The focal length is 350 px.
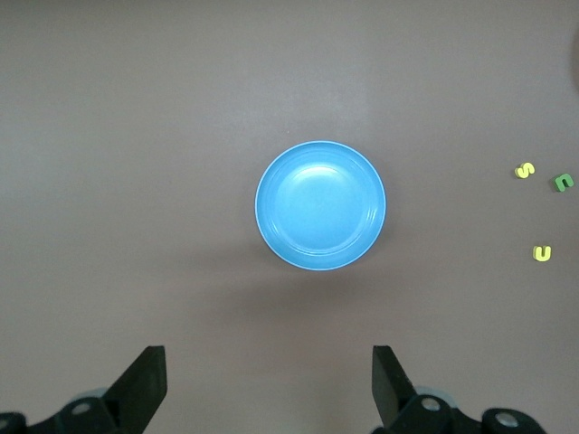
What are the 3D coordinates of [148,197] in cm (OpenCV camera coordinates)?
(-22.6, -3.7, 55.1)

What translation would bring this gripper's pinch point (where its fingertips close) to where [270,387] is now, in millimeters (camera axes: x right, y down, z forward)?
(-26, 222, 432)

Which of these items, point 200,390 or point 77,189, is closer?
point 77,189

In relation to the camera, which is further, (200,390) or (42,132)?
(200,390)

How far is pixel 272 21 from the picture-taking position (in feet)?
1.678

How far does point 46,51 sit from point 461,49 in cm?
61.9

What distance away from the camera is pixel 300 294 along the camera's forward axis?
22.52 inches

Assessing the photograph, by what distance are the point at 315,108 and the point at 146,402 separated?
474 mm

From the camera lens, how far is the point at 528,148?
53.6 cm

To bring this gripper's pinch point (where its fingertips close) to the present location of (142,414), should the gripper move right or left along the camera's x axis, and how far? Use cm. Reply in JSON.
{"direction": "left", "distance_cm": 4.5}

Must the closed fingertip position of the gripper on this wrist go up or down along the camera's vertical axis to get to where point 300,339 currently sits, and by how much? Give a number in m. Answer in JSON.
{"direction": "down", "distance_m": 0.135}

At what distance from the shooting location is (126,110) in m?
0.532

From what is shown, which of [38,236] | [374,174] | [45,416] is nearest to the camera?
[374,174]

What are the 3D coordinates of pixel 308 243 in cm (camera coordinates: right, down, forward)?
(2.6, 3.6, 55.5)

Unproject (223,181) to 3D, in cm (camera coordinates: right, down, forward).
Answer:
(-10.7, -6.2, 54.7)

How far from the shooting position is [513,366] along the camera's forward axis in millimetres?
586

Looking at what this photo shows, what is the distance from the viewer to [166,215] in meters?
0.555

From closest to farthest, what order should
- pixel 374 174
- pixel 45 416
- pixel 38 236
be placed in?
1. pixel 374 174
2. pixel 38 236
3. pixel 45 416

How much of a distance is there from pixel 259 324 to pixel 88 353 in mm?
297

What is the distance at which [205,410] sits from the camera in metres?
0.604

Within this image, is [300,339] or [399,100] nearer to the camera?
[399,100]

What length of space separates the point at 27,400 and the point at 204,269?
393 millimetres

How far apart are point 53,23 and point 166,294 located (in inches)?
17.36

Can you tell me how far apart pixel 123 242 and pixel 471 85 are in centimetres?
59.3

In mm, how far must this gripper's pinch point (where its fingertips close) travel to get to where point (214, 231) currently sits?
413

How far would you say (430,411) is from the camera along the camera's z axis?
10.0 centimetres

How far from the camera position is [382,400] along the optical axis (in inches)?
5.11
